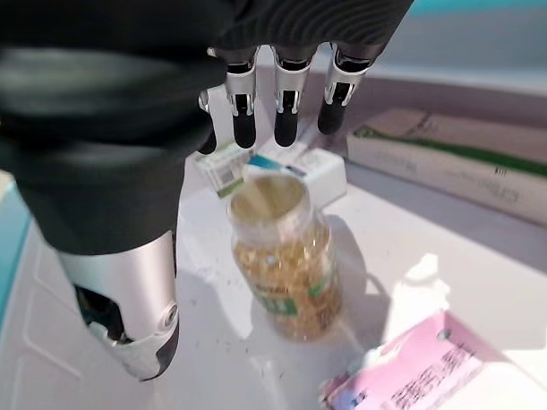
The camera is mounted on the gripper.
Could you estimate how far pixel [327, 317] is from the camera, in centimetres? 16.4 centimetres
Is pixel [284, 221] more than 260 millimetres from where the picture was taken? no
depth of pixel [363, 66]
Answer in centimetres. 10.8 centimetres
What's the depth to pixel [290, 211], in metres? 0.129 metres
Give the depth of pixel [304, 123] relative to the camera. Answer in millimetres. 333 millimetres
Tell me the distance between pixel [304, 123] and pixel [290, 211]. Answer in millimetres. 230 millimetres
